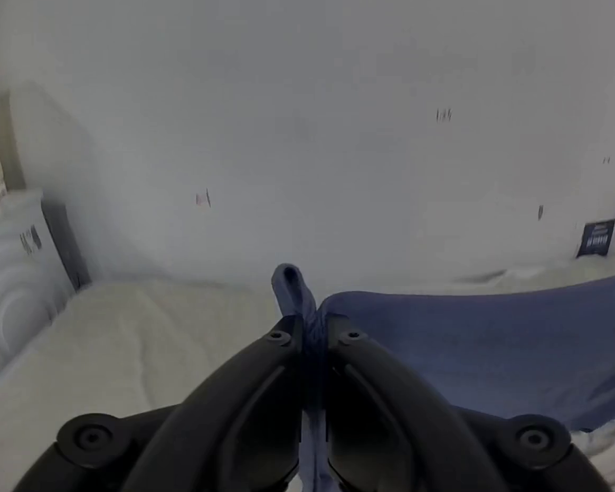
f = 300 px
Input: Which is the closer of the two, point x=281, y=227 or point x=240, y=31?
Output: point x=240, y=31
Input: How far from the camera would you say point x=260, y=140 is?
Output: 70.5 centimetres
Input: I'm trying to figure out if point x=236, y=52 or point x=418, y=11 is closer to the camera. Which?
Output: point x=418, y=11
